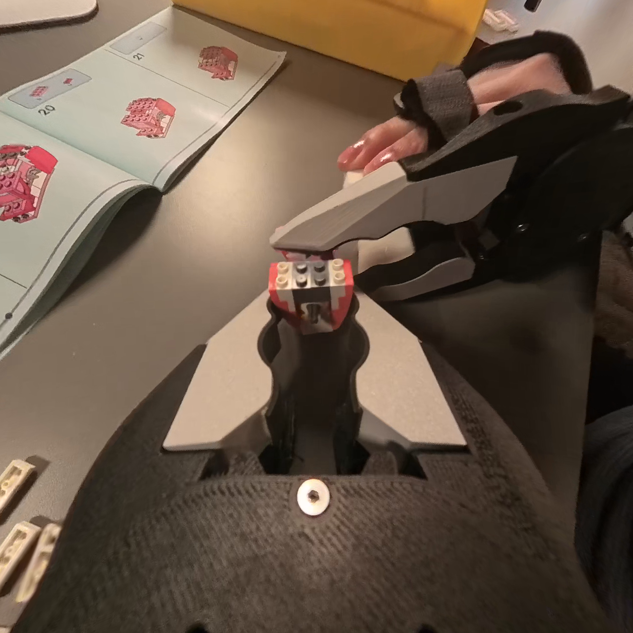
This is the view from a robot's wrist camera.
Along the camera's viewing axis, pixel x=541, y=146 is 9.6 centimetres out.
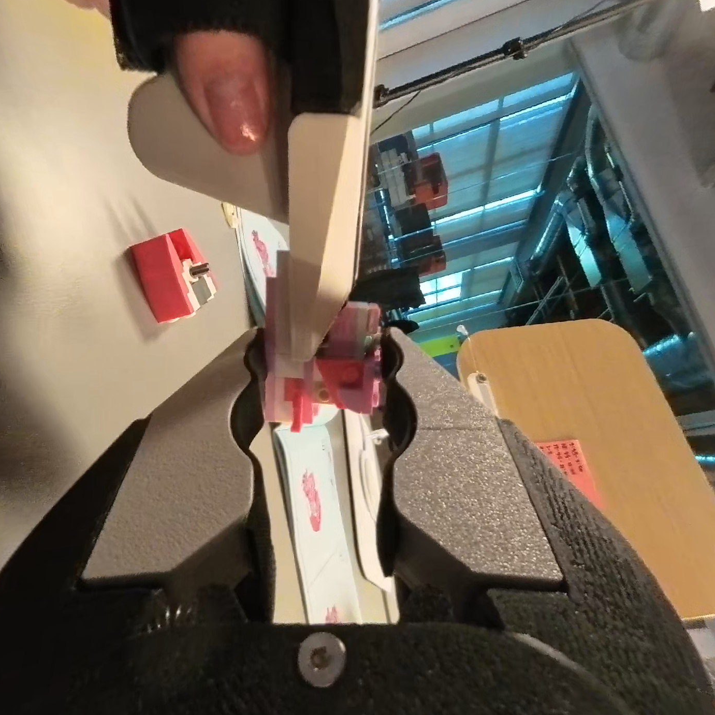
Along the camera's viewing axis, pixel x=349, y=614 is 32.9 centimetres out.
